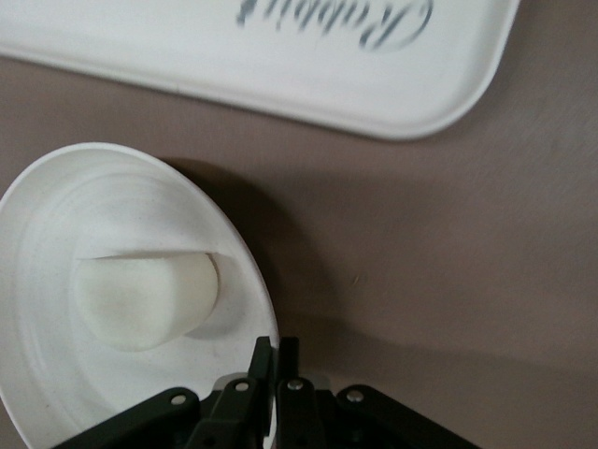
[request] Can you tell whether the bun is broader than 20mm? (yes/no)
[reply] Yes.
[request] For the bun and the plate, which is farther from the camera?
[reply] plate
